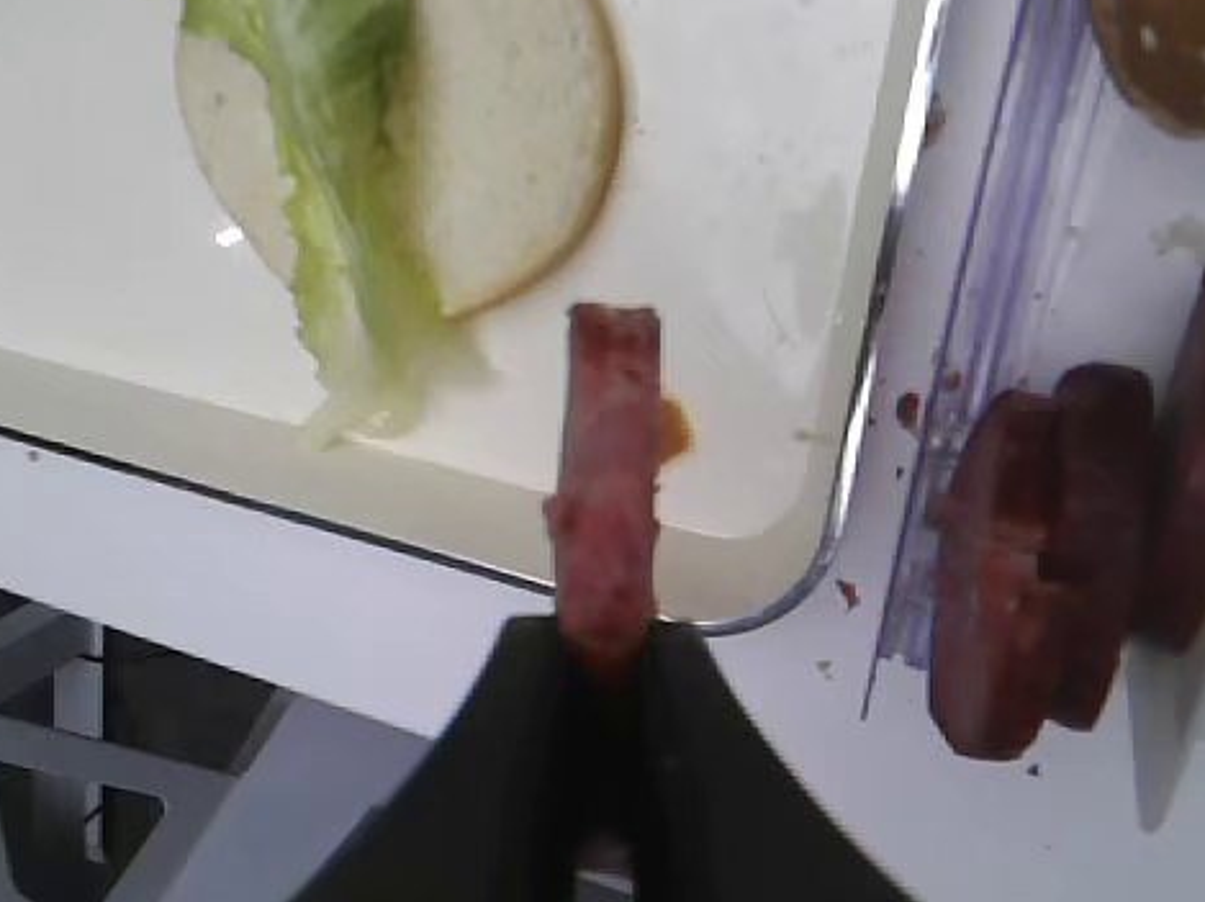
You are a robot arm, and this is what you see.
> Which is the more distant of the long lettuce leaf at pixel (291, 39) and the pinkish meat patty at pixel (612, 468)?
long lettuce leaf
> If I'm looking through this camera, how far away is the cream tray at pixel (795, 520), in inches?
9.9
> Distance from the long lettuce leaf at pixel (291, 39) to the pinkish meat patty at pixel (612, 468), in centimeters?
13.3
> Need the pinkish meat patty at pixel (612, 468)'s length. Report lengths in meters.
0.036
